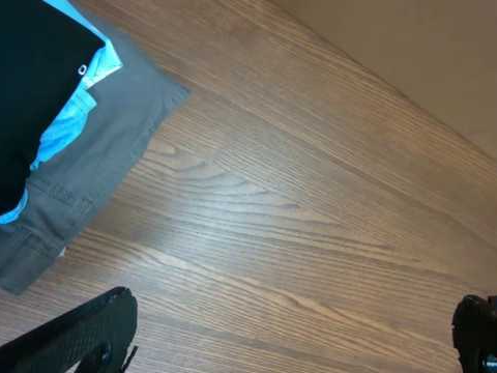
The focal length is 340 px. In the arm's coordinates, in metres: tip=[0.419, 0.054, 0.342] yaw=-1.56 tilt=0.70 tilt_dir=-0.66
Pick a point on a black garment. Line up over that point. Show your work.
Black garment: at (30, 47)
Spot straight below the gripper: (161, 232)
Gap right in the image ~ -0.115 m
Gap up in the image ~ 0.155 m
Image right, in the arm's axes = (cos(yaw), sin(yaw)) = (cos(-1.56), sin(-1.56)) = (0.011, -1.000)
Image up, in the arm's axes = (-sin(yaw), cos(yaw)) = (1.000, 0.011)
Move = gap right * image right + gap up * image up = -0.115 * (0.011, -1.000) + 0.155 * (1.000, 0.011) = (0.154, 0.117) m
Target = tip + move = (0.419, 0.054) + (0.154, 0.117) = (0.573, 0.171) m
Length of the move = sqrt(0.154**2 + 0.117**2) = 0.193 m
Lined up to begin with (within 0.02 m)? 0.193 >= 0.02, so no
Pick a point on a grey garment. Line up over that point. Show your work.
Grey garment: at (138, 94)
Spot straight below the gripper: (161, 232)
Gap right in the image ~ -0.034 m
Gap up in the image ~ 0.143 m
Image right, in the arm's axes = (cos(yaw), sin(yaw)) = (cos(-1.56), sin(-1.56)) = (0.011, -1.000)
Image up, in the arm's axes = (-sin(yaw), cos(yaw)) = (1.000, 0.011)
Move = gap right * image right + gap up * image up = -0.034 * (0.011, -1.000) + 0.143 * (1.000, 0.011) = (0.143, 0.036) m
Target = tip + move = (0.419, 0.054) + (0.143, 0.036) = (0.562, 0.090) m
Length of the move = sqrt(0.143**2 + 0.036**2) = 0.147 m
Lined up to begin with (within 0.02 m)? 0.147 >= 0.02, so no
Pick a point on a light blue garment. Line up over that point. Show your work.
Light blue garment: at (62, 133)
Spot straight below the gripper: (161, 232)
Gap right in the image ~ -0.097 m
Gap up in the image ~ 0.097 m
Image right, in the arm's axes = (cos(yaw), sin(yaw)) = (cos(-1.56), sin(-1.56)) = (0.011, -1.000)
Image up, in the arm's axes = (-sin(yaw), cos(yaw)) = (1.000, 0.011)
Move = gap right * image right + gap up * image up = -0.097 * (0.011, -1.000) + 0.097 * (1.000, 0.011) = (0.096, 0.098) m
Target = tip + move = (0.419, 0.054) + (0.096, 0.098) = (0.515, 0.152) m
Length of the move = sqrt(0.096**2 + 0.098**2) = 0.137 m
Lined up to begin with (within 0.02 m)? 0.137 >= 0.02, so no
